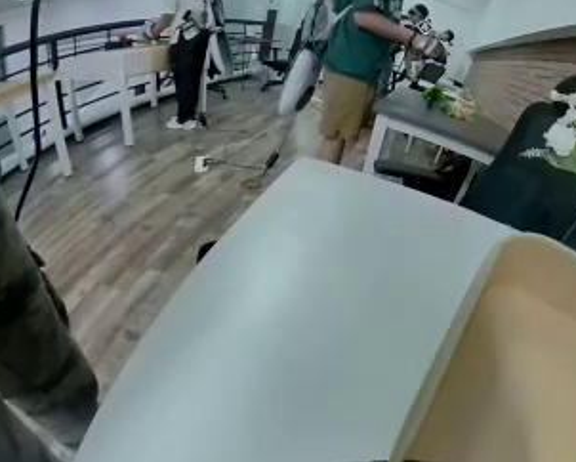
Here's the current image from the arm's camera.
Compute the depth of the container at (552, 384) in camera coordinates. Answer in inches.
4
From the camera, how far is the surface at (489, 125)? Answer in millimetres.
1471
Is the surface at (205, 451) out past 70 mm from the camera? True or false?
True.
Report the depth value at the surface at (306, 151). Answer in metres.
2.57
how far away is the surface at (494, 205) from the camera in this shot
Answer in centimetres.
80
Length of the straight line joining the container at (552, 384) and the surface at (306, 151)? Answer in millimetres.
2585
